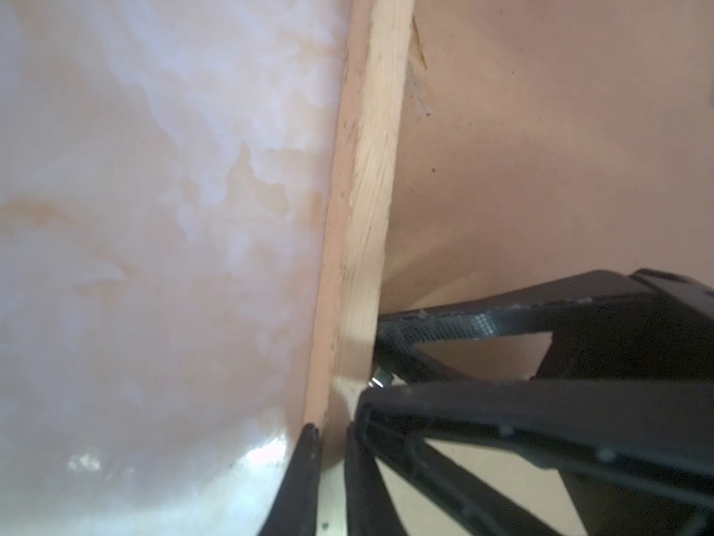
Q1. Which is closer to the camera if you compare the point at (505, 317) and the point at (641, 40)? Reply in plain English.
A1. That would be the point at (505, 317).

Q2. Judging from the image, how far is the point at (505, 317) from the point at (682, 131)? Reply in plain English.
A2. Close to 20.6 centimeters.

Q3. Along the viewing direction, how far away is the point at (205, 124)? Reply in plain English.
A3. It's about 9.0 centimeters away.

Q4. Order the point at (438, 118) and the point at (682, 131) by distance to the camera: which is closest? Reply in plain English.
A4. I'd say the point at (438, 118).

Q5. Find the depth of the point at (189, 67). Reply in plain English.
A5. The depth is 8.7 centimeters.

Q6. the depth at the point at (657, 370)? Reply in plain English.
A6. Maybe 9.1 centimeters.

